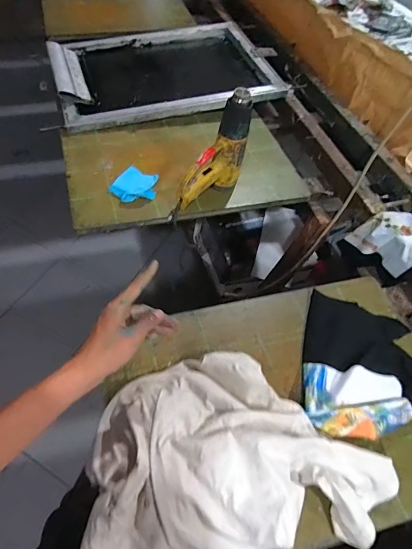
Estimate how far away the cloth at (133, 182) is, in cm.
89.2
